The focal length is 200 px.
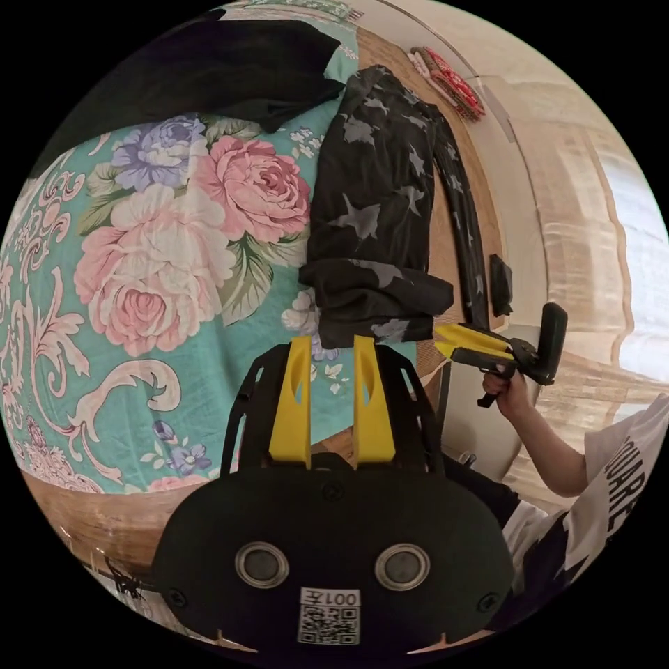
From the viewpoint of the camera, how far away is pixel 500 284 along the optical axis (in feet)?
2.235

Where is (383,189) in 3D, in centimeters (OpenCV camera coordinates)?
(8.1, -27.0, 28.3)

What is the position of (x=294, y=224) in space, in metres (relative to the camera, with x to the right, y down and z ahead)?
(-0.054, -0.143, 0.213)

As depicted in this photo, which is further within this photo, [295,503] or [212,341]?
[212,341]

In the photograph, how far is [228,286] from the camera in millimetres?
179

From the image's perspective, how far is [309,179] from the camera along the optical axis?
0.708ft

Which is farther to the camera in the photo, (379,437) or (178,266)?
(178,266)

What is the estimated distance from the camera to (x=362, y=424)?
0.072 m

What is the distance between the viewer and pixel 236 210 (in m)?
0.171

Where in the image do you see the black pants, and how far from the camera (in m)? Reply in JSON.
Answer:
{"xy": [376, 210], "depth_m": 0.271}

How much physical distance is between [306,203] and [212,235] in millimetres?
126

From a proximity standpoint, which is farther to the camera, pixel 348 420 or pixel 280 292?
pixel 348 420

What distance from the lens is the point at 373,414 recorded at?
7.6cm

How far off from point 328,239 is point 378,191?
156mm

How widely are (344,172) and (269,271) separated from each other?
0.210m

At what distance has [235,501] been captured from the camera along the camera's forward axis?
0.134 feet

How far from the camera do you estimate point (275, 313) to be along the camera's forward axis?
0.213 meters

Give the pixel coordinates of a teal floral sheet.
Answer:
(139, 278)

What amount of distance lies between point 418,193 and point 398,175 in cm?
6.8
